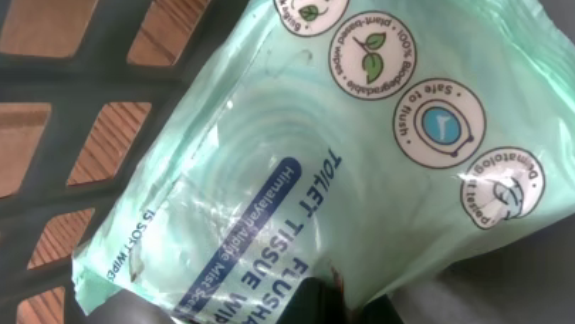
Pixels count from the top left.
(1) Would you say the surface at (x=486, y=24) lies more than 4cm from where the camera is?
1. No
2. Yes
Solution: 2. Yes
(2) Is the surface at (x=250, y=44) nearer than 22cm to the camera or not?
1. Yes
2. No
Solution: 1. Yes
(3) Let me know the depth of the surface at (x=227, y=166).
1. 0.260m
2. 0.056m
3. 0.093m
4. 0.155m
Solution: 3. 0.093m
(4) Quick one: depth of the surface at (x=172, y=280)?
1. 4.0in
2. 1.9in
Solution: 1. 4.0in
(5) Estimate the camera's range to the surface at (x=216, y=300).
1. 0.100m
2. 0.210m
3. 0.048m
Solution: 1. 0.100m
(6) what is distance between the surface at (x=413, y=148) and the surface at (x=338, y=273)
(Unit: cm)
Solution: 2.8cm
